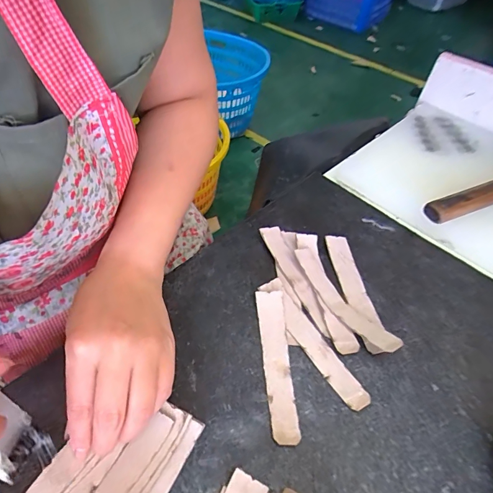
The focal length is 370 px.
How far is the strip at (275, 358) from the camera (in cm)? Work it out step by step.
Endpoints: (268, 292), (287, 446)
Actual size ≈ 11.9 cm
Size in pixels = sqrt((287 - 268)^2 + (446 - 292)^2) = 155 px
Distance from the camera = focal length * actual size / size in pixels = 370 * 11.9 / 155 = 28.4 cm
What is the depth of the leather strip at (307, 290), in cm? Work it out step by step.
Endpoints: (263, 227), (352, 353)
Actual size ≈ 13.6 cm
Size in pixels = sqrt((352 - 263)^2 + (353 - 227)^2) = 154 px
Distance from the camera = focal length * actual size / size in pixels = 370 * 13.6 / 154 = 32.7 cm
